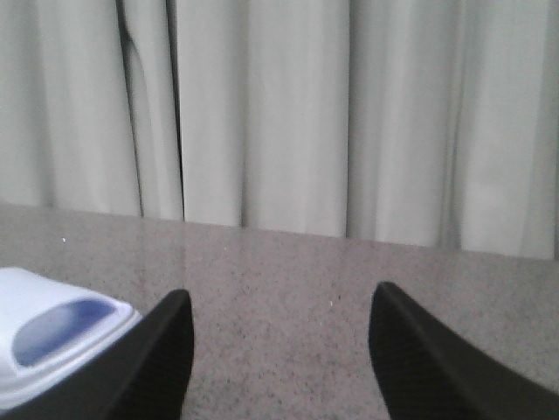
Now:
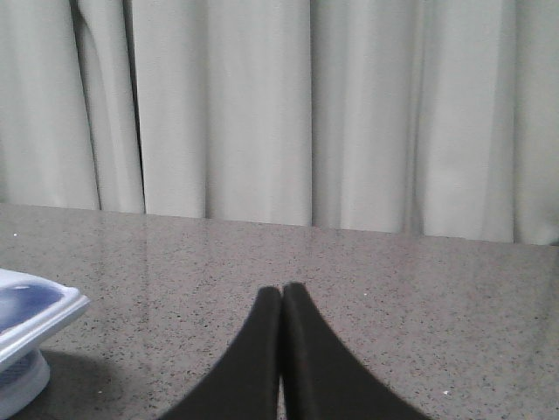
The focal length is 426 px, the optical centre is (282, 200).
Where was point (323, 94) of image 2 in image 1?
[360, 106]
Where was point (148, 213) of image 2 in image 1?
[187, 220]
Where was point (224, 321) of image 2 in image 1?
[261, 332]
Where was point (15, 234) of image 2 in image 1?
[63, 239]
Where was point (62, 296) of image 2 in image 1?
[115, 310]
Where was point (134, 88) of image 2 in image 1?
[176, 100]
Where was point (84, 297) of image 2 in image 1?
[136, 313]
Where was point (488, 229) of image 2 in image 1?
[528, 245]
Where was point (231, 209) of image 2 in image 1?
[266, 218]
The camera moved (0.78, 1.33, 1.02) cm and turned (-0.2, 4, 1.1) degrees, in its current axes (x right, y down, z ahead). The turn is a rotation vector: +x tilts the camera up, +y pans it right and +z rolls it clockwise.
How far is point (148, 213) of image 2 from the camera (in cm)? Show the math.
Match in image 1: (187, 220)
Lens distortion: small
Without the rotation = (187, 220) rotated by (0.2, -4, -1.1) degrees = (156, 221)
Shift in x = 156 - 148 = 8 px, too small to triangulate
Depth ≈ 67.1 cm
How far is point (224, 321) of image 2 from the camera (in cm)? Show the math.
Match in image 1: (261, 332)
Lens distortion: small
Without the rotation = (261, 332) rotated by (0.2, -4, -1.1) degrees = (234, 332)
Shift in y = 332 - 321 = 11 px
Pixels from centre = 332 - 200 = 132 px
Depth = (focal length * move down - pixels from centre * move ahead) / shift = (426 * 1.33 - 132 * 1.02) / 11 = (566.58 - 134.64) / 11 = 431.94 / 11 = 39.3 cm
